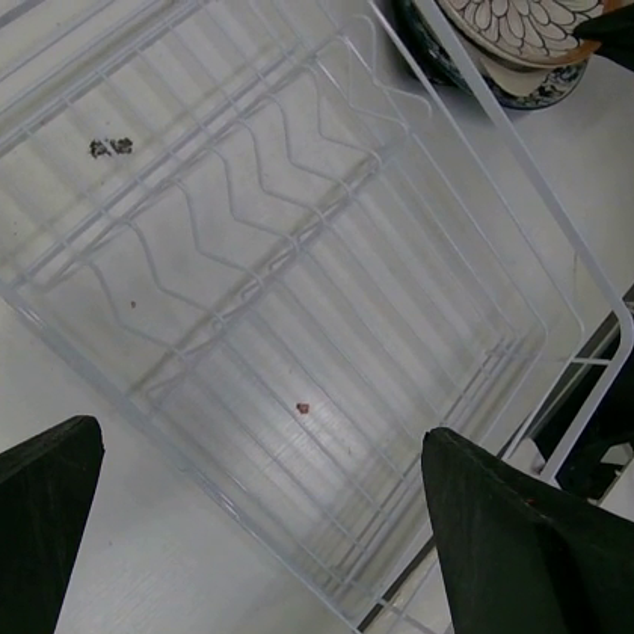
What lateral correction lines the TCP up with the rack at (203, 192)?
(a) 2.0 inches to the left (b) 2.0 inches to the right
a

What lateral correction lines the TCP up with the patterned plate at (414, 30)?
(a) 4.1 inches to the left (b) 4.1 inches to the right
b

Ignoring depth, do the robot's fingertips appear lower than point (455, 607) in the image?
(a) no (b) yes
a

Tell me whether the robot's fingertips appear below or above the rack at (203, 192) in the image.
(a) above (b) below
b

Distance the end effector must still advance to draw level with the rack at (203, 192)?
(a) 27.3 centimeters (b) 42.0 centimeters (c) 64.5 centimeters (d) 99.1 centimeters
a

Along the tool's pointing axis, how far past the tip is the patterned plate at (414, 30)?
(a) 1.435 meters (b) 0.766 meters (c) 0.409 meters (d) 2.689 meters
c

